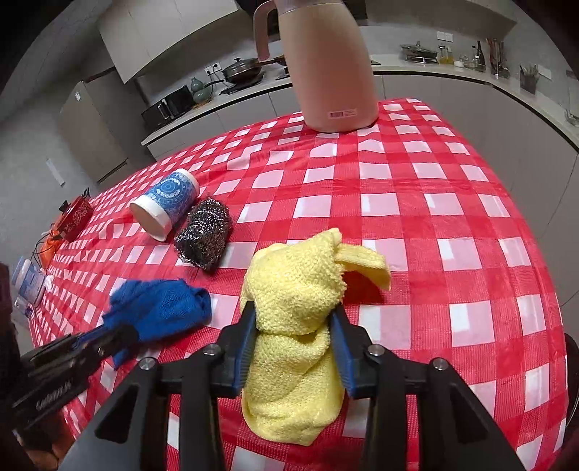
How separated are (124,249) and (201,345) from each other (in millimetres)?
257

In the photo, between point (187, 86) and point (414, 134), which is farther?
point (187, 86)

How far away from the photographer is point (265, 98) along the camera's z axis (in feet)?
4.225

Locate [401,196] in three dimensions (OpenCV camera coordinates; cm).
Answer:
(10.4, -5.1, 18.9)

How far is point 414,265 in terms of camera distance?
145mm

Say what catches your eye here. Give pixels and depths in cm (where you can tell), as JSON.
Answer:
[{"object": "white bottle", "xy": [29, 283]}, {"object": "red tin", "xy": [74, 217]}, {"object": "blue cloth", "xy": [163, 308], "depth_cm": 14.7}, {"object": "yellow cloth", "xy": [293, 290], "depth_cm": 9.9}]

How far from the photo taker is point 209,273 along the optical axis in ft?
0.654

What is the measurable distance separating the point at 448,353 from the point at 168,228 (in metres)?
0.298

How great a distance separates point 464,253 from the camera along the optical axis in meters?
0.135

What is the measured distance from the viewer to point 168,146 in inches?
65.60

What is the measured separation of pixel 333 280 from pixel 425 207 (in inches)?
5.35

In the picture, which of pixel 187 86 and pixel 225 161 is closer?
pixel 225 161

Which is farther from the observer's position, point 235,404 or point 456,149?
point 456,149

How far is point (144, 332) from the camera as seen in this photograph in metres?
0.138

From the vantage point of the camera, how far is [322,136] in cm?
30.3

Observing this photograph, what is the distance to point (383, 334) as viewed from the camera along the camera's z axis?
0.124 metres

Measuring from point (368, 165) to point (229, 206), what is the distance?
17.1cm

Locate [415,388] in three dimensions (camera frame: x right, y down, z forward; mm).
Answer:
(46, 51, 61)
